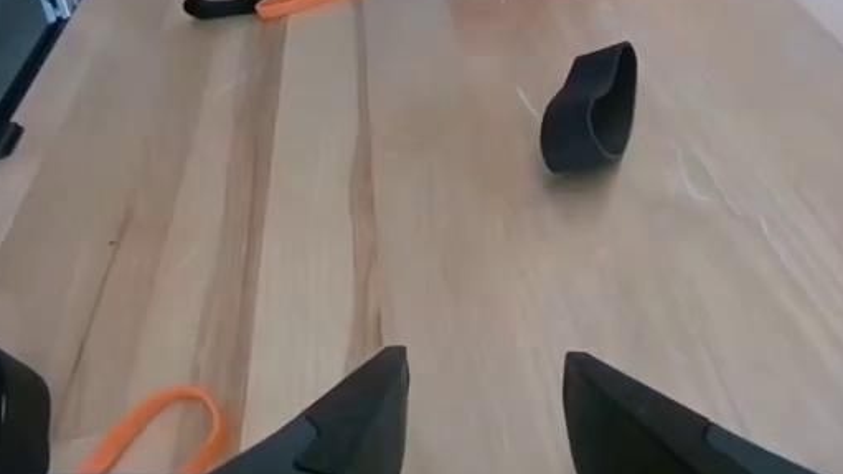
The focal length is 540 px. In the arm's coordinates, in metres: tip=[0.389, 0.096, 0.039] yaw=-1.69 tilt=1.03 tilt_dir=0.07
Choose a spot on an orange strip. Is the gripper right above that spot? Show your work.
Orange strip: pixel (131, 425)
Spot straight below the gripper: (528, 442)
Gap right in the picture ~ -0.130 m
Gap up in the picture ~ 0.015 m
Picture right, in the arm's axes = (cos(yaw), sin(yaw)) = (cos(-1.69), sin(-1.69)) = (-0.119, -0.993)
Picture up, in the arm's axes = (-sin(yaw), cos(yaw)) = (0.993, -0.119)
Move = gap right * picture right + gap up * picture up = -0.130 * (-0.119, -0.993) + 0.015 * (0.993, -0.119) = (0.030, 0.127) m
Target = tip + move = (0.389, 0.096) + (0.030, 0.127) = (0.419, 0.223) m
Distance to move = sqrt(0.030**2 + 0.127**2) = 0.130 m
Lined up (within 0.02 m)? 0.130 >= 0.02, so no
